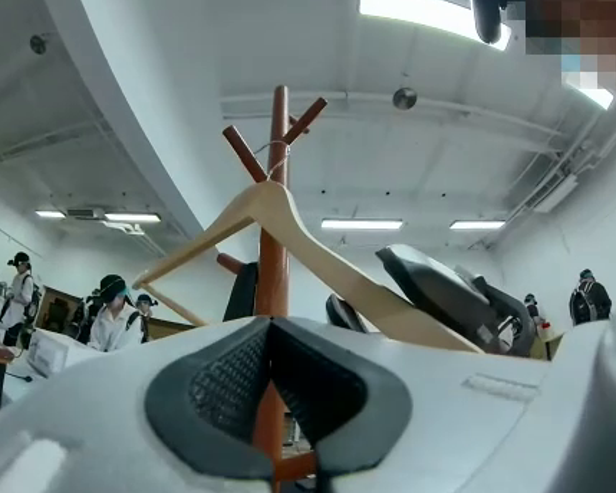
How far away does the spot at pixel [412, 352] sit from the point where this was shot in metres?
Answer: 0.08 m
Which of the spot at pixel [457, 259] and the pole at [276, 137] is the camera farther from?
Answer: the spot at pixel [457, 259]
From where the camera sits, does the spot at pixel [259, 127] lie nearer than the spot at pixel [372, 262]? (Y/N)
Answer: Y
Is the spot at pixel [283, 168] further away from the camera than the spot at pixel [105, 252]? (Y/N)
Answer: N
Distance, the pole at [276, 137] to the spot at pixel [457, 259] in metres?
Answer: 5.47 m
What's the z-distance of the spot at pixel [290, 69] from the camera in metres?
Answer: 1.71 m
